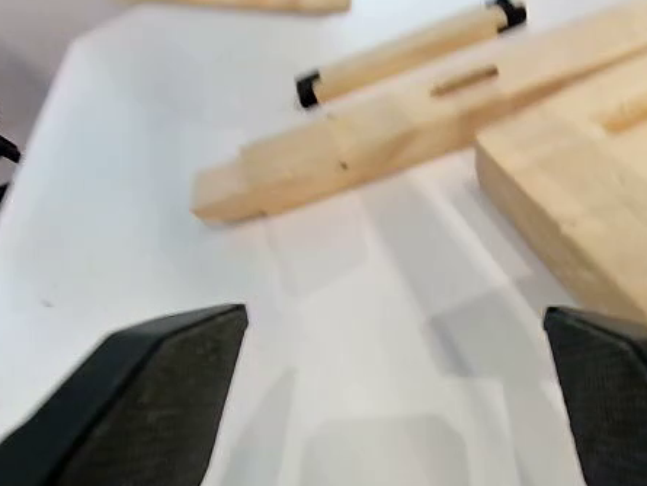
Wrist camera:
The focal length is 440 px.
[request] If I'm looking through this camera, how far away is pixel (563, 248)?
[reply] 117 millimetres
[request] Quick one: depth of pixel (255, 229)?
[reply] 215 millimetres
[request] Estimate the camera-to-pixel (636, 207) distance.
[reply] 107 millimetres
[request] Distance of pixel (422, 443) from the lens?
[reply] 112 millimetres
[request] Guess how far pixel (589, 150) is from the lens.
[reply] 129 millimetres
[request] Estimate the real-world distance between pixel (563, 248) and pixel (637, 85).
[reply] 69 millimetres
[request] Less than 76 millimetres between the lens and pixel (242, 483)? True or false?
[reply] false
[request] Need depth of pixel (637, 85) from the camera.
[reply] 141 millimetres
